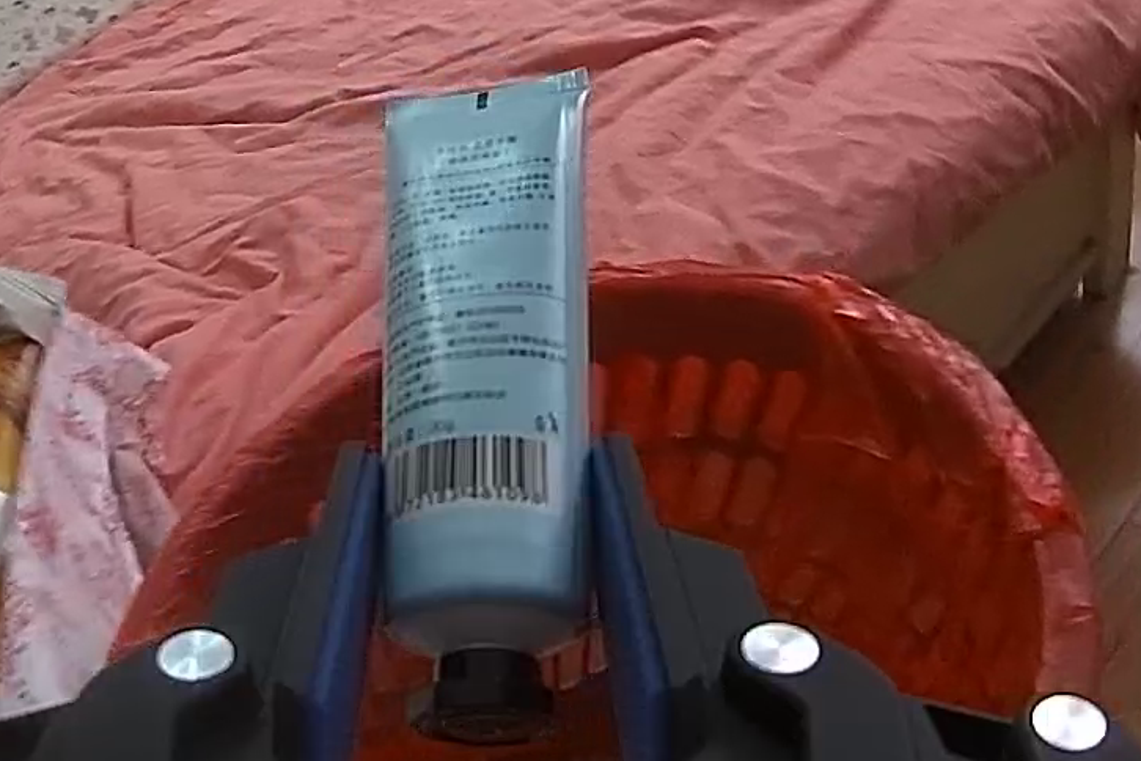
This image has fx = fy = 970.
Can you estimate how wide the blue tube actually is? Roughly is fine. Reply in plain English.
My estimate is 26 millimeters.
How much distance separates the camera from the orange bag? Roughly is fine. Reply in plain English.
I'd say 315 millimeters.
